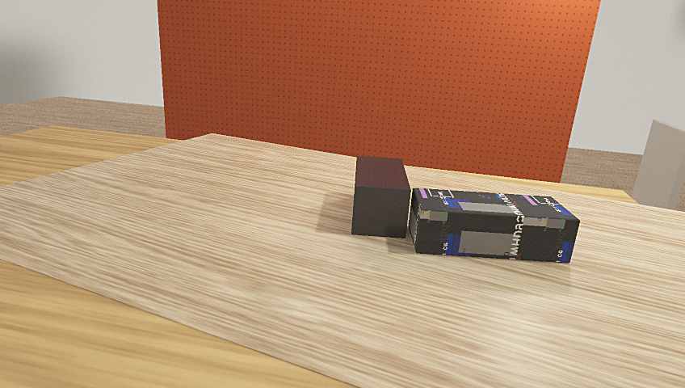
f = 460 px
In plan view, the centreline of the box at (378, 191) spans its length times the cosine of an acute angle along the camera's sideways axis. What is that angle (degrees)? 87
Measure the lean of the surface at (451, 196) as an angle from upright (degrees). 90
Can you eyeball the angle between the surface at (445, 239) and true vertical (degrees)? 0
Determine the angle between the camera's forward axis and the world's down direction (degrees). 71
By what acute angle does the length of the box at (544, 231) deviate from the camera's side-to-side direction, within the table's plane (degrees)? 1
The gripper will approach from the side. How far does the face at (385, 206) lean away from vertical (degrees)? 0
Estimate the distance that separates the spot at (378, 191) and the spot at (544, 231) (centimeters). 13.0
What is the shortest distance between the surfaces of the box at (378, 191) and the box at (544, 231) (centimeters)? 0.4
